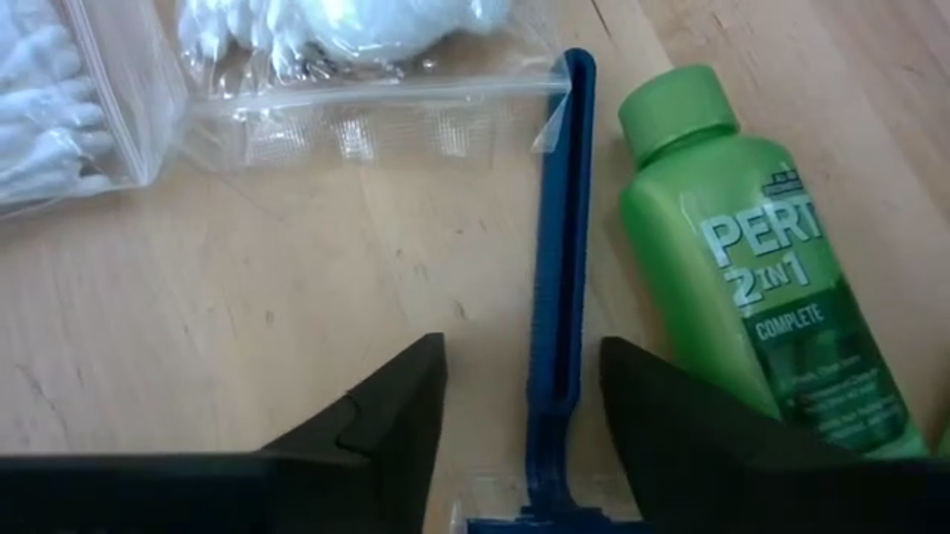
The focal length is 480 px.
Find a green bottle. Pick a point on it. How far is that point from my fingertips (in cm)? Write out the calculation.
Where the fingertips would meet: at (523, 355), depth ≈ 11.0 cm
Green bottle: at (772, 298), depth ≈ 8.0 cm
Forward = object depth − fingertip depth = 8.0 − 11.0 = -3.0 cm
Right of the fingertips ≈ 3.9 cm
Down from the fingertips ≈ -1.4 cm
Total distance = √(forward² + right² + down²) = √((-3.0)² + 3.9² + (-1.4)²) = 5.1 cm
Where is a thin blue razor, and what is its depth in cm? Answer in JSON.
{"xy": [557, 267], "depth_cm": 10.5}
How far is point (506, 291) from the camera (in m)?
0.107
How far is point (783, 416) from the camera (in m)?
0.078
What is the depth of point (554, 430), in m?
0.098
